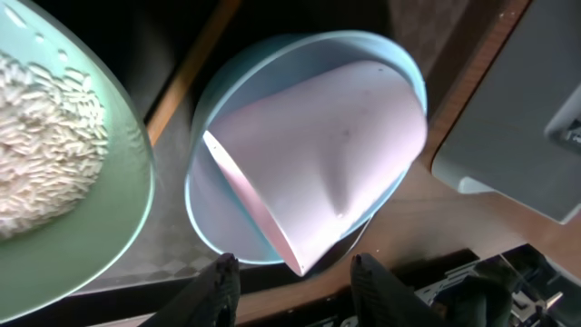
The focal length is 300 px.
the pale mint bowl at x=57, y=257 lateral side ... left
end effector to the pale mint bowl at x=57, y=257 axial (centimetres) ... 1.5
